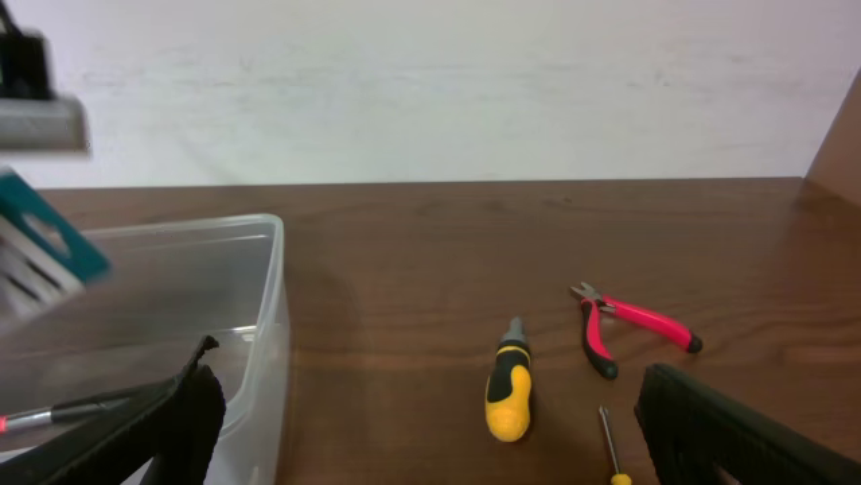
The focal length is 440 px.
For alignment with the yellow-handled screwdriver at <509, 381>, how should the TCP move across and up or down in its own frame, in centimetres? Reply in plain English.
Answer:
The in-plane displacement from the gripper axis to the yellow-handled screwdriver at <509, 381> amounts to 5cm to the right and 12cm down.
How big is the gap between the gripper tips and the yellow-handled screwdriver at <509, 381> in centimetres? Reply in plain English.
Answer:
Distance from the claw tips to the yellow-handled screwdriver at <509, 381> is estimated at 19cm.
